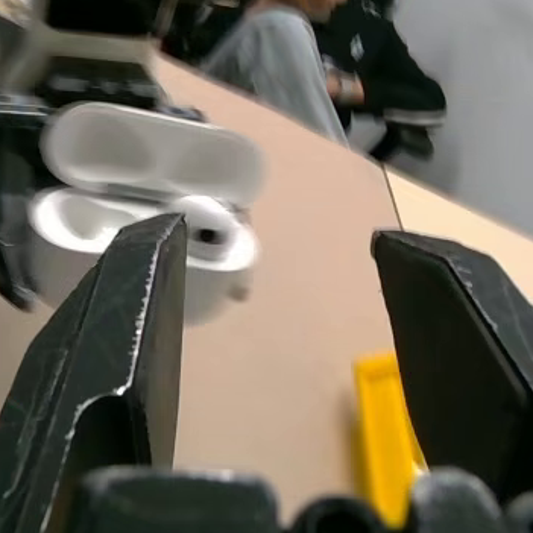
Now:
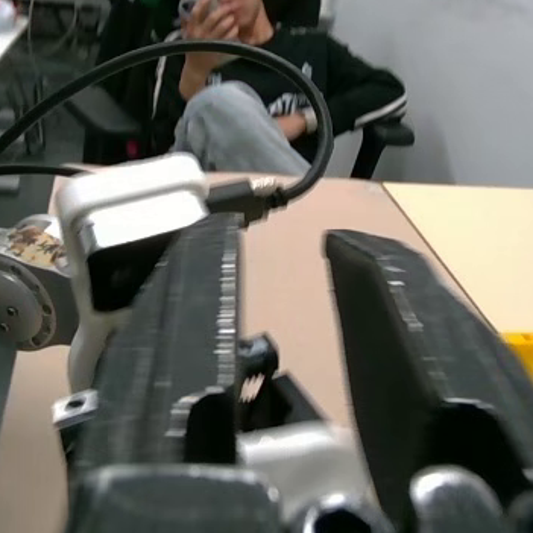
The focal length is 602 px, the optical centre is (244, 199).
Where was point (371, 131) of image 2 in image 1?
[395, 130]
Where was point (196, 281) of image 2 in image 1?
on the gripper
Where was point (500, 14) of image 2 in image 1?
out of view
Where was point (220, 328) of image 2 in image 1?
on the gripper
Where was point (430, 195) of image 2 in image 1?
[426, 198]
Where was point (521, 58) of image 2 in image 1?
out of view
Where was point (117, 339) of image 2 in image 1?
on the gripper
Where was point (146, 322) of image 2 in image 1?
on the gripper
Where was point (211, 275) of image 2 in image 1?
on the gripper
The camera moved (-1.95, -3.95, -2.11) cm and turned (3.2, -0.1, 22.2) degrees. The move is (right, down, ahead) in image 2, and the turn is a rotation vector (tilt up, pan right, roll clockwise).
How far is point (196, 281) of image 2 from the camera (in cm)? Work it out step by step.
Same point in image 1: it moves with the camera, so can't triangulate
Depth by eye ≈ 7.2 cm
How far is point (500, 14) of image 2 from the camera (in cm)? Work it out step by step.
Same point in image 1: out of view, so can't triangulate
Depth by eye ≈ 110.2 cm
